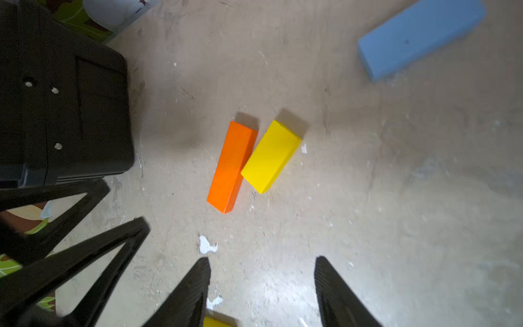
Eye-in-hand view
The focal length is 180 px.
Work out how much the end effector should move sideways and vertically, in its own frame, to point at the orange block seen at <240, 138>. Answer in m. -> To line the gripper up with the orange block seen at <240, 138> in its own frame, it should move 0.021 metres left and 0.025 metres up.
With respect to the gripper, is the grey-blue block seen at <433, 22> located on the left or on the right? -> Right.
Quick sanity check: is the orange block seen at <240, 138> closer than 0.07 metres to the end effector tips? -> No
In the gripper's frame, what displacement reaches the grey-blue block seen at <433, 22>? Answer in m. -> Move the gripper 0.109 metres right, 0.110 metres up and 0.080 metres forward.
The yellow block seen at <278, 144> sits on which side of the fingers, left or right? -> Pretty sure it's right.
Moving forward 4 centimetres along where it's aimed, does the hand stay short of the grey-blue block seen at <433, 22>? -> Yes
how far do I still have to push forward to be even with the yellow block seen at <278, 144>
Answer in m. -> Around 0.093 metres forward.
